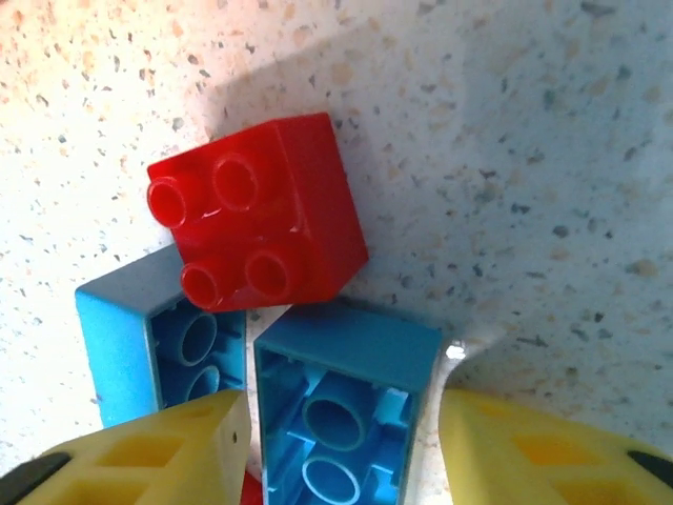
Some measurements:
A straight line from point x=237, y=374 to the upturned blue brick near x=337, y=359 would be 5 cm long.
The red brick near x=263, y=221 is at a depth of 7 cm.
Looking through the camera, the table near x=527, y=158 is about 7 cm away.
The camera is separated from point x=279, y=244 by 7 cm.
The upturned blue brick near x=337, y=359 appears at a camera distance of 7 cm.
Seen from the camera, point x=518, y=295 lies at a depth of 8 cm.
